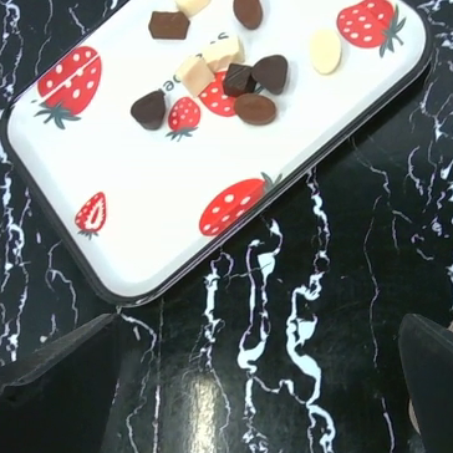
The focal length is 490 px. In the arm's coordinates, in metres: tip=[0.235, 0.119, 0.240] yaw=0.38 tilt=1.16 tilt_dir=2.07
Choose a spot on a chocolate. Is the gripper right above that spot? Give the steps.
Chocolate: at (167, 25)
Where the gripper would land: (343, 372)
Offset right in the image ≈ -0.148 m
Offset up in the image ≈ 0.323 m
Image right, in the arm's axes = (cos(yaw), sin(yaw)) = (cos(0.38), sin(0.38)) = (0.929, 0.371)
Image up, in the arm's axes = (-sin(yaw), cos(yaw)) = (-0.371, 0.929)
Move = offset right × image right + offset up × image up = -0.148 × (0.929, 0.371) + 0.323 × (-0.371, 0.929) = (-0.257, 0.245) m
New position = tip + move = (0.235, 0.119) + (-0.257, 0.245) = (-0.022, 0.364) m
Distance to move = √((-0.257)² + 0.245²) = 0.355 m
Lined up (within 0.02 m)? 0.355 ≥ 0.02, so no
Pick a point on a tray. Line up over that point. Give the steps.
Tray: at (131, 193)
Where the gripper would land: (343, 372)
Offset right in the image ≈ -0.180 m
Offset up in the image ≈ 0.159 m
Image right, in the arm's axes = (cos(yaw), sin(yaw)) = (cos(0.38), sin(0.38)) = (0.929, 0.371)
Image up, in the arm's axes = (-sin(yaw), cos(yaw)) = (-0.371, 0.929)
Move = offset right × image right + offset up × image up = -0.180 × (0.929, 0.371) + 0.159 × (-0.371, 0.929) = (-0.226, 0.081) m
New position = tip + move = (0.235, 0.119) + (-0.226, 0.081) = (0.009, 0.200) m
Distance to move = √((-0.226)² + 0.081²) = 0.240 m
Lined up before moving (within 0.02 m)? 0.240 ≥ 0.02, so no
